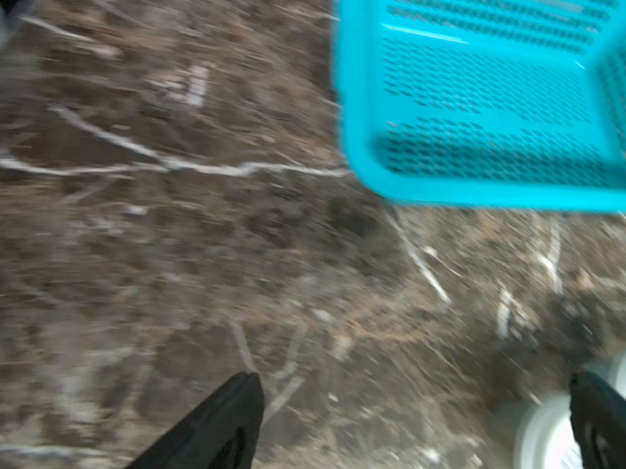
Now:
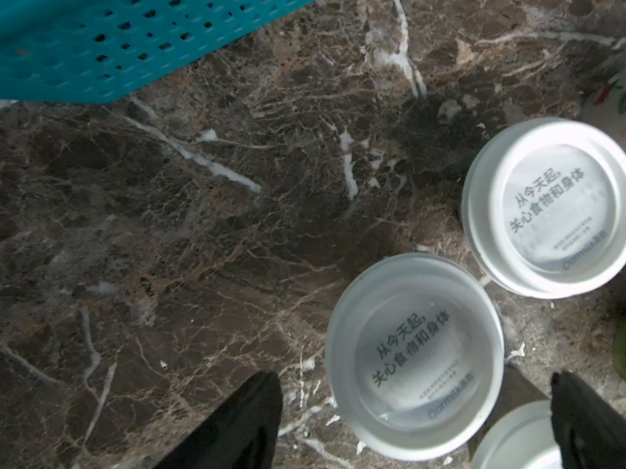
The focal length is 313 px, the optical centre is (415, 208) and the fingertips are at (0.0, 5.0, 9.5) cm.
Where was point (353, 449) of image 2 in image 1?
out of view
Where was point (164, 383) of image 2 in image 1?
[326, 414]
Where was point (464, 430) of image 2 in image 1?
out of view
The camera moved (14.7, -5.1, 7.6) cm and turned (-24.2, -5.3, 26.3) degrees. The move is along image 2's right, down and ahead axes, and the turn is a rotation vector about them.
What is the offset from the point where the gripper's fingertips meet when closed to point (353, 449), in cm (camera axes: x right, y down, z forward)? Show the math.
Same point in image 1: out of view, so can't triangulate
Estimated depth ≈ 18.8 cm
Right of the camera ≈ -3.7 cm
Down from the camera ≈ 13.6 cm
Offset = (right, down, depth) − fingertips = (-3.7, 13.6, 18.8) − (0.0, 5.0, 9.5) = (-3.7, 8.6, 9.3) cm
Between the fingers? no
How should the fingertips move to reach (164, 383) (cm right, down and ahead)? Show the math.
Same point in image 1: (326, 414)
Lens distortion: small
Corrected for the turn = (326, 414) rotated by (24.2, 5.3, -26.3) degrees = (424, 269)
Shift in x = 424 − 164 = 260 px
Pixels from centre = 424 − 415 = 9 px
Depth = (focal length × move right − pixels from centre × move ahead) / shift = (313 × 14.7 − 9 × 7.6) / 260 = (4601.1 − 68.4) / 260 = 4532.7 / 260 = 17.4 cm
Right of the camera ≈ -13.9 cm
Down from the camera ≈ 9.1 cm
Offset = (right, down, depth) − fingertips = (-13.9, 9.1, 17.4) − (0.0, 5.0, 9.5) = (-13.9, 4.1, 7.9) cm
Between the fingers? no
